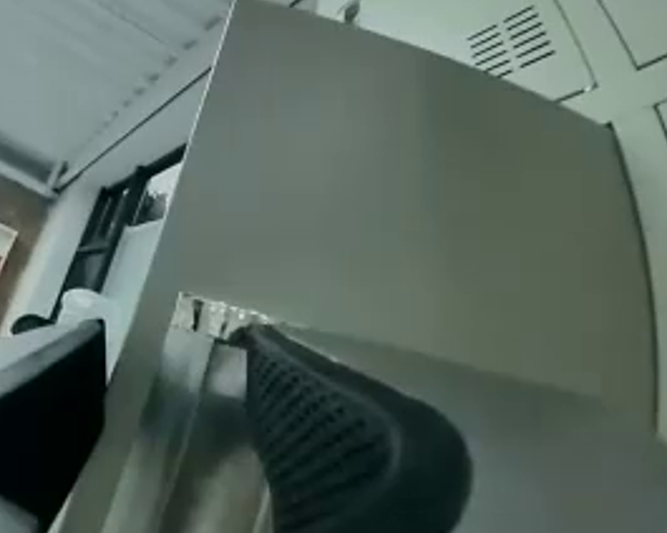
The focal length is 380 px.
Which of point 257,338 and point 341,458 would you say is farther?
point 257,338

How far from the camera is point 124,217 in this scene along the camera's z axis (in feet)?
10.289

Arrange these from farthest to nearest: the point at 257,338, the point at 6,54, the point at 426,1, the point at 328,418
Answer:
the point at 6,54, the point at 426,1, the point at 257,338, the point at 328,418

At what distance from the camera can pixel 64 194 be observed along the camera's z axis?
147.68 inches

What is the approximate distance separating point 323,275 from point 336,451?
63 millimetres

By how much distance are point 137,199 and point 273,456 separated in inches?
140.64

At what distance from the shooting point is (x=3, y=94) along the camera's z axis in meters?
2.503

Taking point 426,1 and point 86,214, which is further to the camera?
point 86,214

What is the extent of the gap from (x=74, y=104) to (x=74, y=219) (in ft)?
4.849

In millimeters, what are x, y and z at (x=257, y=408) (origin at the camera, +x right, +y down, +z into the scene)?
(-20, 43, 119)

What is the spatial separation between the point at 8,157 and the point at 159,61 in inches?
123.81

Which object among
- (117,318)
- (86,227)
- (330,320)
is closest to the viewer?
(330,320)

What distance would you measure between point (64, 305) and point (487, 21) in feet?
5.907

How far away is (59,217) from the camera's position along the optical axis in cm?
350.3

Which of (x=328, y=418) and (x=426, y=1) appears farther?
(x=426, y=1)

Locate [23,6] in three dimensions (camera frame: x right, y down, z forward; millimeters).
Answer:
(-1981, -1693, 1553)

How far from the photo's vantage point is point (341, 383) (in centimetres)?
8.9

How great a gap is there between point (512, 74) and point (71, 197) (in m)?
4.477

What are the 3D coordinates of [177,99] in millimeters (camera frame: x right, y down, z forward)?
(-982, -1087, 2220)

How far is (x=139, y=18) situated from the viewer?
5.889ft

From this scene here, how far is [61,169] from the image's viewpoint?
154.18 inches

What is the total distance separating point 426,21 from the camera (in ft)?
1.256

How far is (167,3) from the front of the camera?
67.19 inches
